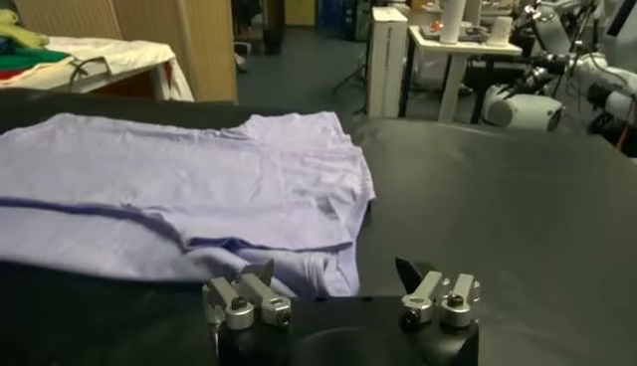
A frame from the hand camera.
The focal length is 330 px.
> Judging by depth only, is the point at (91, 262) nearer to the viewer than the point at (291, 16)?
Yes.
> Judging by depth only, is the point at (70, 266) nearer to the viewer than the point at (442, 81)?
Yes.
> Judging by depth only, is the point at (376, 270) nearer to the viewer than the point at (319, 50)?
Yes.
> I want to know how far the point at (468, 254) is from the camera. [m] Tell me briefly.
The point at (468, 254) sits 0.310 m from the camera.
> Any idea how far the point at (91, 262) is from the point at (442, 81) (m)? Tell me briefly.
Going straight from the point at (91, 262) to the point at (442, 81) covers 3.521 m.
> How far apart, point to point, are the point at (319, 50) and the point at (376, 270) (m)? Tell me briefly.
Taking depth into account, the point at (319, 50) and the point at (376, 270) are 5.190 m apart.
